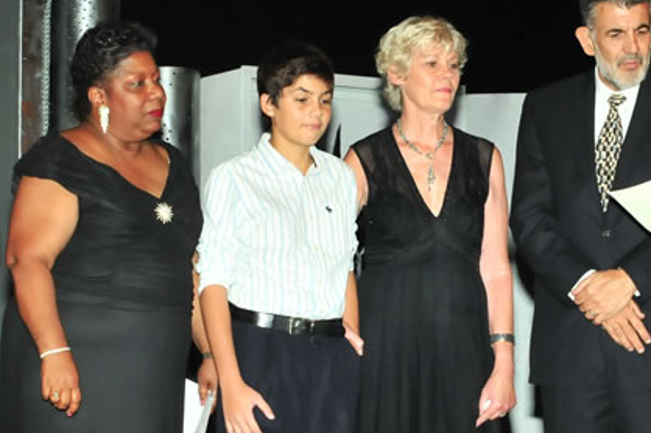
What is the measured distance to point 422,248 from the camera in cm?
355

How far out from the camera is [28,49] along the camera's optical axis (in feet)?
16.4

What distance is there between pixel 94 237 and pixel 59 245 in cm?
8

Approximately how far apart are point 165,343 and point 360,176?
74cm

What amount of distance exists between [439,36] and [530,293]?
1.83m

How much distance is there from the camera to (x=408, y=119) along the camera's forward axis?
3682 millimetres

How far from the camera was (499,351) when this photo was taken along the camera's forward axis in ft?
11.8

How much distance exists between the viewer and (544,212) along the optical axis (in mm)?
3558

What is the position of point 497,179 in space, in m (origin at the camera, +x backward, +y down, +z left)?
(-3.67, -0.10, -0.46)

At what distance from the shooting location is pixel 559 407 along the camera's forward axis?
136 inches

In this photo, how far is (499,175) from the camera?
3689mm

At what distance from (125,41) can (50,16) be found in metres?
1.82

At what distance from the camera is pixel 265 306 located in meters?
3.35

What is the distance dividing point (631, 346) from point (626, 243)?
263 mm

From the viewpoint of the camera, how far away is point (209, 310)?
3.32 metres

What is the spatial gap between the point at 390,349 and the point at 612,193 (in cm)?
70

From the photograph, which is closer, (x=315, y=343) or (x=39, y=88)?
(x=315, y=343)

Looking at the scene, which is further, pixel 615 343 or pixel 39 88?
pixel 39 88

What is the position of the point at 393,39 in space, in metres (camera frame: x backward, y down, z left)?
(-3.67, -0.47, -0.18)

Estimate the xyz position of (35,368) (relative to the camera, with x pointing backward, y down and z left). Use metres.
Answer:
(-3.13, 0.34, 0.65)

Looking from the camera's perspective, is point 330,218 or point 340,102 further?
point 340,102
